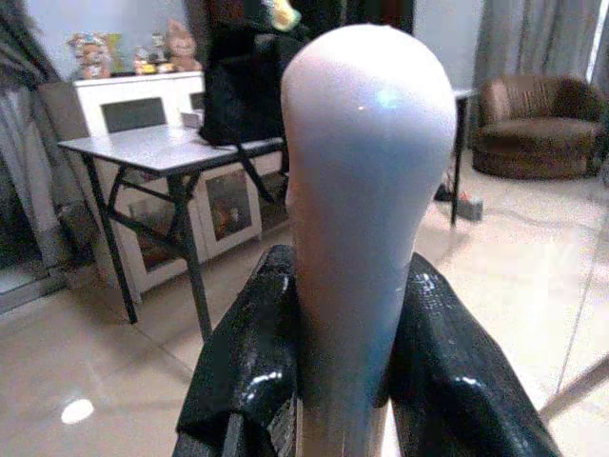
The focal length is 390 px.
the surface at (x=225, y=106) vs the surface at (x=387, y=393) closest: The surface at (x=387, y=393)
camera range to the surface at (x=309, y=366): 3 inches
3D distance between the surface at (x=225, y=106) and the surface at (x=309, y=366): 35 inches
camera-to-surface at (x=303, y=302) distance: 3 inches
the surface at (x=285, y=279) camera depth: 3 inches
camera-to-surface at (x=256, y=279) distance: 3 inches
